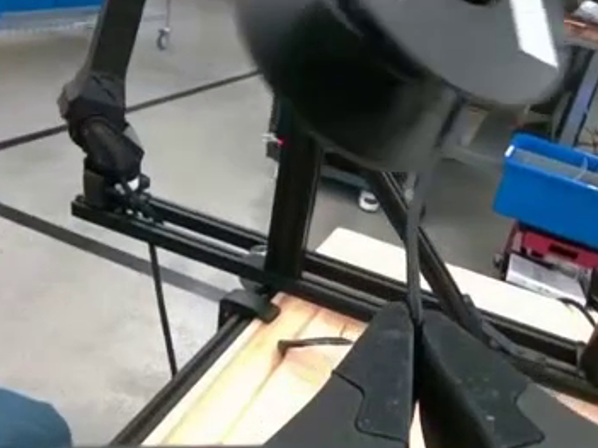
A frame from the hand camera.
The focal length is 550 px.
farther object (the spool near column 394, row 45 | pixel column 530, row 367) - pixel column 530, row 367
closest to lens, pixel column 16, row 135 or pixel column 133, row 157 - pixel column 133, row 157
farther target (pixel column 455, row 331, pixel column 125, row 281) - pixel column 125, row 281
Euclidean pixel column 125, row 281–the spool near column 394, row 45 - 1.842 m
depth of pixel column 200, row 186 - 2.512 m
spatial distance pixel column 16, row 135 to pixel column 455, row 331 - 2.931 m
distance camera to pixel column 91, row 92 - 0.621 m
spatial distance pixel column 91, row 92 to pixel column 133, row 157 - 0.086 m
